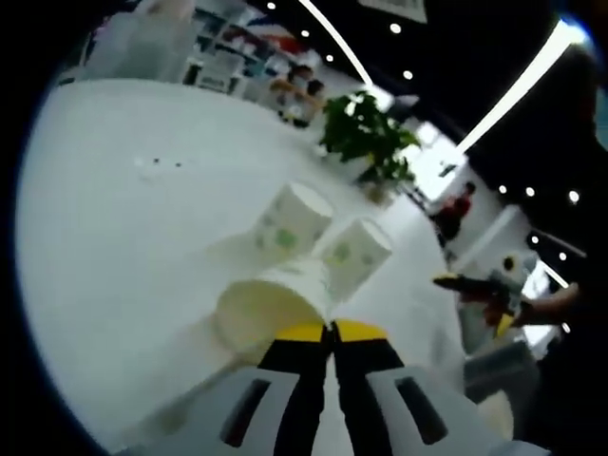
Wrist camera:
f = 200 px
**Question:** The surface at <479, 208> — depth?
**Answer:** 426.4 centimeters

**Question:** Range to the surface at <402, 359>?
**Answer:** 21.6 centimeters

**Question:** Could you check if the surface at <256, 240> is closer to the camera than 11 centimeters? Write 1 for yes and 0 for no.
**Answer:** 0

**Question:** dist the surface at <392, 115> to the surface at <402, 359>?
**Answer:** 223.8 centimeters

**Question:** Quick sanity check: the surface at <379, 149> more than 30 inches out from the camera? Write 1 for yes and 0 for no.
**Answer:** 0

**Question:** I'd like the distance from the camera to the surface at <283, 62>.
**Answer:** 390.4 centimeters

